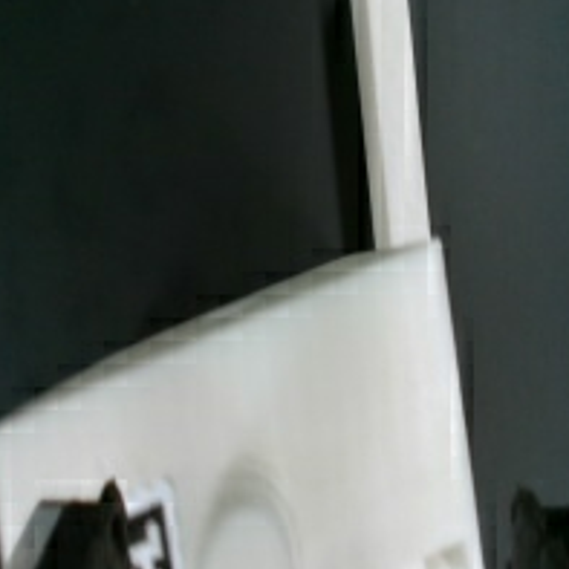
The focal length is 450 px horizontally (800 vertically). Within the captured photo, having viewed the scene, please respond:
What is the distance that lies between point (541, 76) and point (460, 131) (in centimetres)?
5.2

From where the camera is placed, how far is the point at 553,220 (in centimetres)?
26.4

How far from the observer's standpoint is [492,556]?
0.859 feet

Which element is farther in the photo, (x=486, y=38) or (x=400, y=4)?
(x=486, y=38)

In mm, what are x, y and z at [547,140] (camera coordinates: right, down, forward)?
(152, -47, 263)

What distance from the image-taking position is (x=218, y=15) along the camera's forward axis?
249mm

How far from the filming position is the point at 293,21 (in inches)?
9.91

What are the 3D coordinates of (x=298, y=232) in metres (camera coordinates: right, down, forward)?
(0.008, -0.016, 0.253)

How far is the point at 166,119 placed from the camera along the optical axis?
0.25 meters

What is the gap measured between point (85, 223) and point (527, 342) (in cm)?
25.0

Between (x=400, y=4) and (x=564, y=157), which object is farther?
(x=564, y=157)

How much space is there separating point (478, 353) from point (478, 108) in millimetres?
79

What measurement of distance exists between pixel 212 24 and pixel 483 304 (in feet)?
0.58

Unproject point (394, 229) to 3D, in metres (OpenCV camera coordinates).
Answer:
(0.055, -0.015, 0.226)

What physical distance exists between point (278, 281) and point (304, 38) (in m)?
0.08

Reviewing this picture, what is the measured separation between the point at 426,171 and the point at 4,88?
8.97 inches

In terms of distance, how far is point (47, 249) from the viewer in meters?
0.24

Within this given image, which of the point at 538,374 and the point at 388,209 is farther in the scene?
the point at 538,374

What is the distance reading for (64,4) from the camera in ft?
0.80

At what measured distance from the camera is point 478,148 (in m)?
0.26

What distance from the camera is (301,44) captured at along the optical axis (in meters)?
0.25
